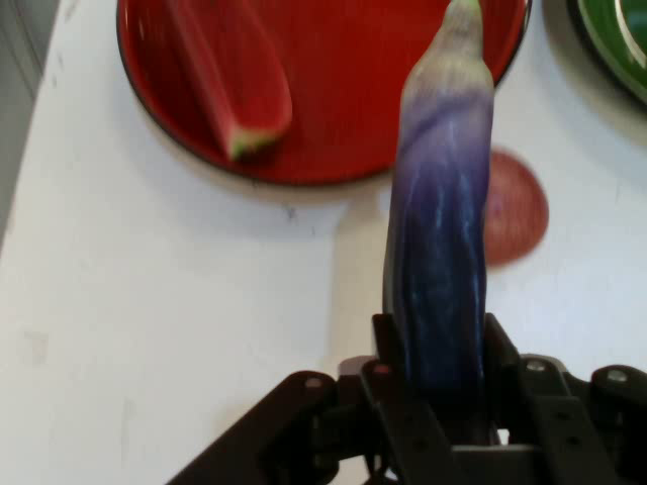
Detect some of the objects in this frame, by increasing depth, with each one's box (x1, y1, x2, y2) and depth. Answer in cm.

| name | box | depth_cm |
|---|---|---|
| red watermelon slice | [165, 0, 292, 160] | 32.5 |
| red plate | [117, 0, 531, 185] | 38.1 |

